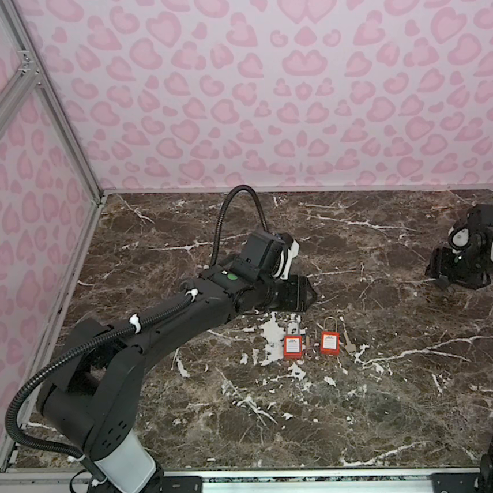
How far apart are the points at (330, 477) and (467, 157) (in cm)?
87.8
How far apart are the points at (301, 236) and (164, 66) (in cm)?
52.5
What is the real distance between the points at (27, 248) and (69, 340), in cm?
59.9
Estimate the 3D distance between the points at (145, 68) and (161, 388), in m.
0.702
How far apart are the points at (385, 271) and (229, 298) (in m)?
0.548
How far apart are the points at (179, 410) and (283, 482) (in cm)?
23.8
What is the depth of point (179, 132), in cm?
111.9
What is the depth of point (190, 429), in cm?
82.7
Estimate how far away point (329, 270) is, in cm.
105.4
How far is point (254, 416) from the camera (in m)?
0.842
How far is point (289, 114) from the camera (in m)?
1.085
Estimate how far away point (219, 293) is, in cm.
61.0
